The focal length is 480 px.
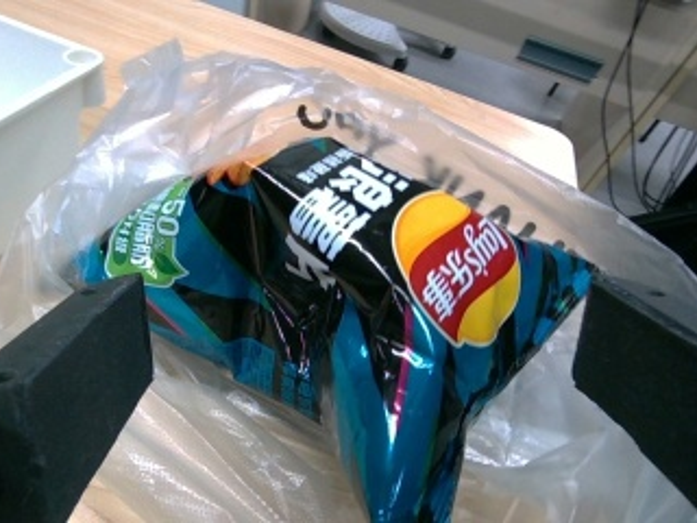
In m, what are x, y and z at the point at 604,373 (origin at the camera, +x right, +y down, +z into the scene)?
(0.047, 0.021, 0.089)

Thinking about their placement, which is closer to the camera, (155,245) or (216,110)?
(155,245)

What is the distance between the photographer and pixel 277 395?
20.9cm

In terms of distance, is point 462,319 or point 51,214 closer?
point 462,319

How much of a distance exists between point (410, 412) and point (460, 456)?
23 mm

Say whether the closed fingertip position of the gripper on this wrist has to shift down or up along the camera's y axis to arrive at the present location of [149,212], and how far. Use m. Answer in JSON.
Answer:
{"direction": "up", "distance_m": 0.026}

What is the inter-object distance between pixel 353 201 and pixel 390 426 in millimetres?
73

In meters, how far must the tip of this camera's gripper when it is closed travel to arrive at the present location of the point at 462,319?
0.053

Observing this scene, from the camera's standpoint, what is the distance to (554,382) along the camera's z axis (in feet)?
0.740

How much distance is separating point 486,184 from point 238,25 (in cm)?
35.7

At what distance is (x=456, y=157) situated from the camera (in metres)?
0.279

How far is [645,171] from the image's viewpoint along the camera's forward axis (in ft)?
5.801

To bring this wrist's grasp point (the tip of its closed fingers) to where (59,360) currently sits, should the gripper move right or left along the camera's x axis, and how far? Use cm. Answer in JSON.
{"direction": "left", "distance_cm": 4.2}

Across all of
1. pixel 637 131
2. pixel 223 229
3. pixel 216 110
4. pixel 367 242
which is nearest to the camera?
pixel 367 242

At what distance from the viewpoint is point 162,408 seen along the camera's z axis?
19.3cm

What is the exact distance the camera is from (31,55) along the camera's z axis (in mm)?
249

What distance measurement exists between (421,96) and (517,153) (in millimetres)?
111

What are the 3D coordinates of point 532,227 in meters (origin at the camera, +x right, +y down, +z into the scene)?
(0.103, -0.019, 0.273)

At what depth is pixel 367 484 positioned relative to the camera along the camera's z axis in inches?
5.24

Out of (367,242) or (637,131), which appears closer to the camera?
(367,242)

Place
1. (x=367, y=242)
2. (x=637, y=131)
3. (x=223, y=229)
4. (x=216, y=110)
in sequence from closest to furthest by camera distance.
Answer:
1. (x=367, y=242)
2. (x=223, y=229)
3. (x=216, y=110)
4. (x=637, y=131)

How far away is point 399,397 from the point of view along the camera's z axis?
13.6cm

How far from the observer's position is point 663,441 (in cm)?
7.8

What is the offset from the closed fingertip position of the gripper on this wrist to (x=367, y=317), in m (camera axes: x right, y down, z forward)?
(0.003, 0.011, 0.038)

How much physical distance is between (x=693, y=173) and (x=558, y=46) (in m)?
0.622

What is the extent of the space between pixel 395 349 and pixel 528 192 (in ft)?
0.524

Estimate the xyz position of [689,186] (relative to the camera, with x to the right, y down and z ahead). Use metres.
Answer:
(1.074, -0.238, 1.549)
